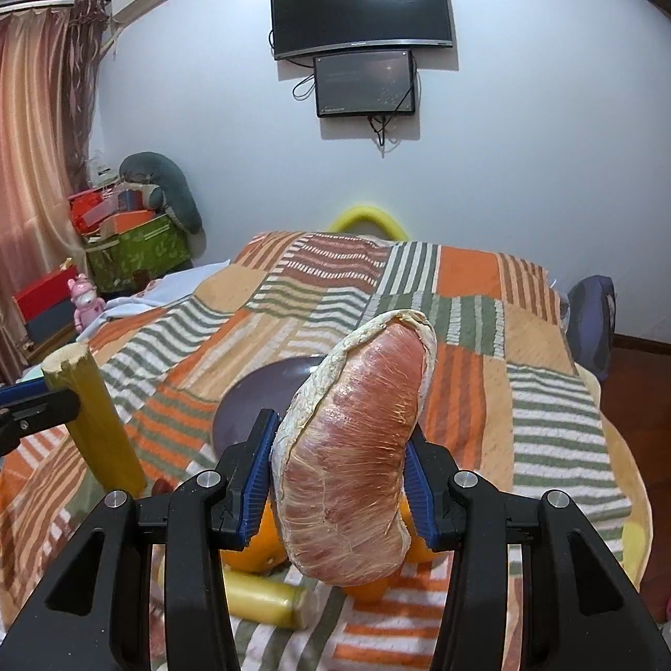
required jaw opening for the peeled pomelo segment at x=354, y=454 = 0.040 m.
distance camera to the peeled pomelo segment at x=354, y=454 = 0.089 m.
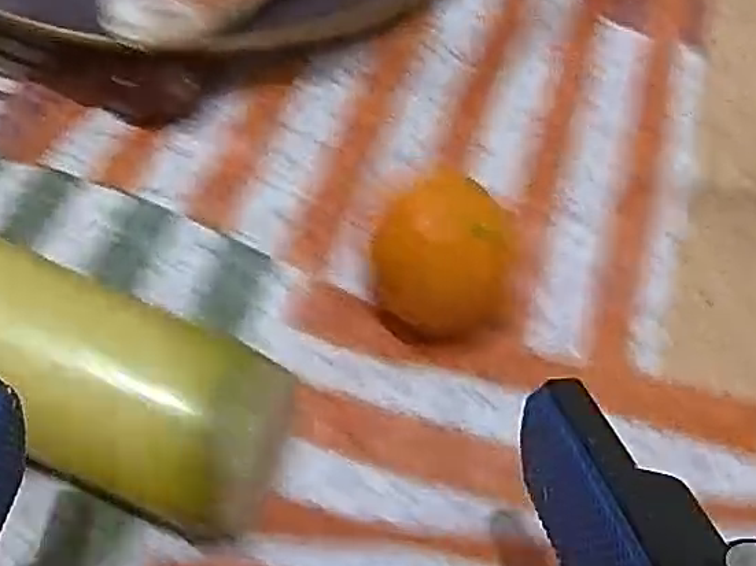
required jaw opening for the small mandarin at x=441, y=252 = 0.032 m.
distance camera to the small mandarin at x=441, y=252 = 0.168 m.
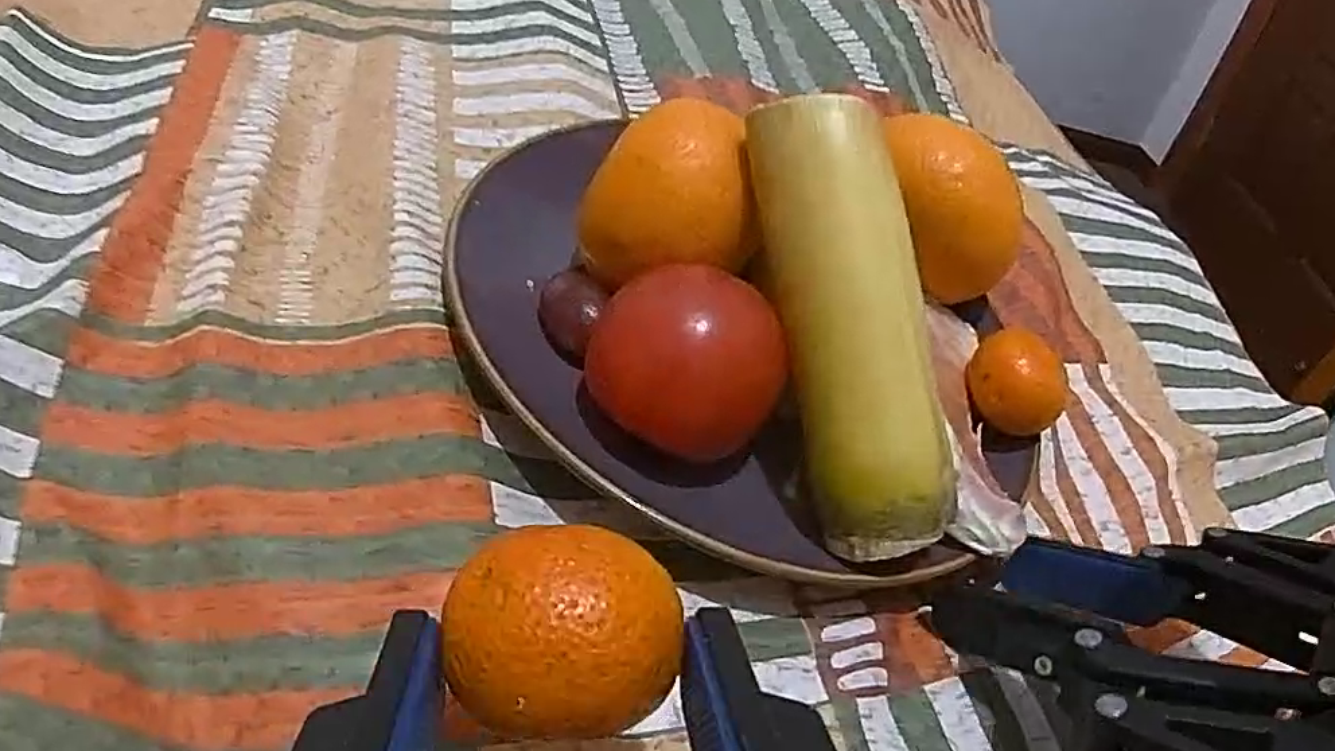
required jaw opening for the mandarin at x=561, y=634 = 0.034 m.
distance camera to the striped patchwork cloth at x=96, y=365 = 0.194 m.
